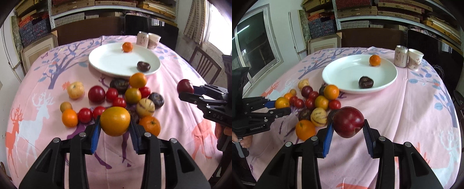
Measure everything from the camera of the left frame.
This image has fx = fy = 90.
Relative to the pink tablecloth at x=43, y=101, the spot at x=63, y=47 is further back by 0.228 m.
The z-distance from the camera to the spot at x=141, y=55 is 0.344 m.
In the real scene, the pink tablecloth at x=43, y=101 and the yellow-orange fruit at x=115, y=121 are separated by 0.227 m, point to point.
